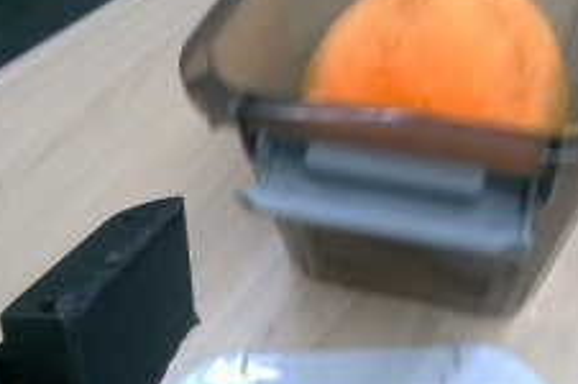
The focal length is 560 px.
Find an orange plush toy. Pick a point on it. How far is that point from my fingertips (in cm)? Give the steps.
Where the fingertips would meet: at (411, 221), depth ≈ 11.2 cm
Orange plush toy: at (441, 49), depth ≈ 22.8 cm
Ahead = object depth − fingertip depth = 22.8 − 11.2 = 11.6 cm
Right of the fingertips ≈ 2.3 cm
Down from the fingertips ≈ -6.4 cm
Straight-line distance = √(ahead² + right² + down²) = √(11.6² + 2.3² + (-6.4)²) = 13.4 cm
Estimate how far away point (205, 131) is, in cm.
36.0
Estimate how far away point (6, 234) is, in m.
0.311
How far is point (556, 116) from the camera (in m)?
0.245
